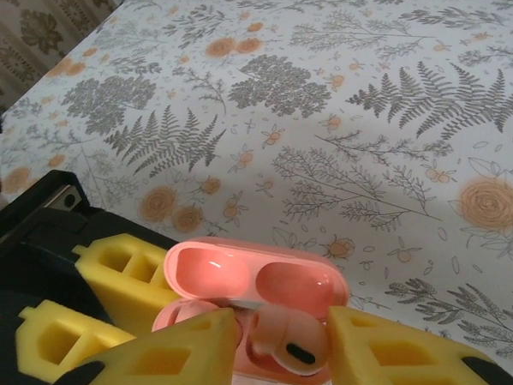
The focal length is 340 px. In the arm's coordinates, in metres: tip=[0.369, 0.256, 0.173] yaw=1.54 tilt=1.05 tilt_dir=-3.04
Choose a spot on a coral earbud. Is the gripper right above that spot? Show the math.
Coral earbud: pixel (286, 334)
Where the gripper would land: (280, 322)
Offset right in the picture ~ 0.002 m
Offset up in the picture ~ -0.004 m
Picture right, in the arm's axes = (cos(yaw), sin(yaw)) = (cos(1.54), sin(1.54)) = (0.031, 1.000)
Picture up, in the arm's axes = (-sin(yaw), cos(yaw)) = (-1.000, 0.031)
Move = offset right * picture right + offset up * picture up = 0.002 * (0.031, 1.000) + (-0.004) * (-1.000, 0.031) = (0.004, 0.002) m
Goal = tip + move = (0.369, 0.256) + (0.004, 0.002) = (0.373, 0.258) m
Distance to move = sqrt(0.004**2 + 0.002**2) = 0.004 m
Lined up (within 0.02 m)? 0.004 < 0.02, so yes
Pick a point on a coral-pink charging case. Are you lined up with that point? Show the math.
Coral-pink charging case: pixel (206, 268)
Where the gripper would land: (280, 322)
Offset right in the picture ~ -0.026 m
Offset up in the picture ~ 0.020 m
Picture right, in the arm's axes = (cos(yaw), sin(yaw)) = (cos(1.54), sin(1.54)) = (0.031, 1.000)
Picture up, in the arm's axes = (-sin(yaw), cos(yaw)) = (-1.000, 0.031)
Move = offset right * picture right + offset up * picture up = -0.026 * (0.031, 1.000) + 0.020 * (-1.000, 0.031) = (-0.021, -0.025) m
Goal = tip + move = (0.369, 0.256) + (-0.021, -0.025) = (0.348, 0.231) m
Distance to move = sqrt((-0.021)**2 + (-0.025)**2) = 0.033 m
Lined up (within 0.02 m)? 0.033 >= 0.02, so no
